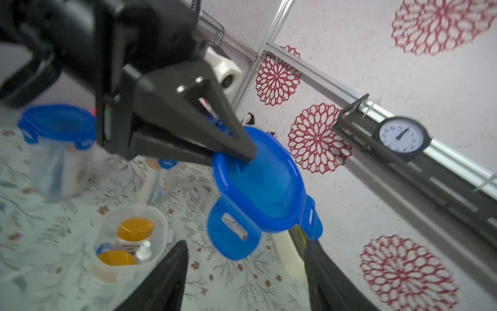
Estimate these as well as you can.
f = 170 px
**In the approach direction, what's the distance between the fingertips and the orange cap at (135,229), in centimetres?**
Looks like 10.1 cm.

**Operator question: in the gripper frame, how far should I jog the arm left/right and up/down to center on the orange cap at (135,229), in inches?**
To center the orange cap at (135,229) on the tool axis, the gripper moves 5.9 in to the left and 4.0 in down.

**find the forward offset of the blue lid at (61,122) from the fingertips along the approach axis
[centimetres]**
19.3 cm or so.

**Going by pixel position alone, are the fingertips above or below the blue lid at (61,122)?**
In the shot, the fingertips are below the blue lid at (61,122).

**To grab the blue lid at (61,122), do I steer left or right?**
Easy: left.

